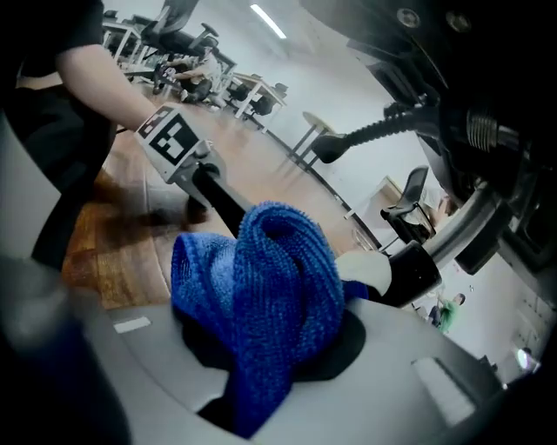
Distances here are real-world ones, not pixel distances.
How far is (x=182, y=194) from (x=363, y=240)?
5.628 feet

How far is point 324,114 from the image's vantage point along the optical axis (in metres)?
2.138

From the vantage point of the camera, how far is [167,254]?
18.4 centimetres

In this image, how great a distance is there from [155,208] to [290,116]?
10.465ft

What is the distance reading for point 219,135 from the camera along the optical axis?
31.09 inches

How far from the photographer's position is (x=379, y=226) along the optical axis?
2036mm

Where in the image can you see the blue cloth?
[278, 277]

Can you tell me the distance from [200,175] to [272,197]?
1.317ft

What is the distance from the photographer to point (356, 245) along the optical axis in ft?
3.379

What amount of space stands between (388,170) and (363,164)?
0.484 m

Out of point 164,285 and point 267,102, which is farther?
point 267,102

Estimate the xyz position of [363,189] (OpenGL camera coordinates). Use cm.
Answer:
(162.0, 56.7, -214.6)

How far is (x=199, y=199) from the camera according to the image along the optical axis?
0.792ft

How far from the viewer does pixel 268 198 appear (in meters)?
0.567

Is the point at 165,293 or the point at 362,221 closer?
the point at 165,293

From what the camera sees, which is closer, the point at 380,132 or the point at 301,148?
the point at 380,132

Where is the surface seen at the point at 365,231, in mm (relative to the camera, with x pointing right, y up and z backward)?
(1665, -222, -2153)

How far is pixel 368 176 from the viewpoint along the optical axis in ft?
6.750
